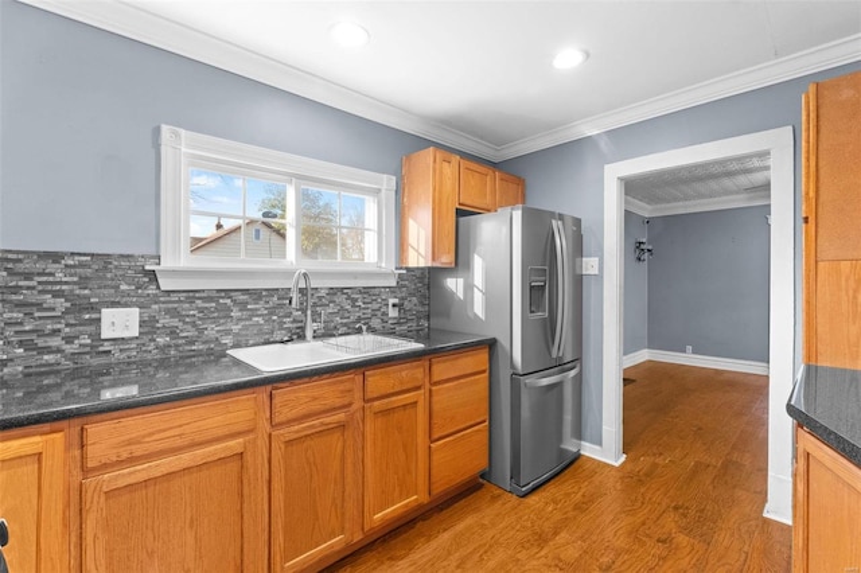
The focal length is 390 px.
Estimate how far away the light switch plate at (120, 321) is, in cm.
168.5
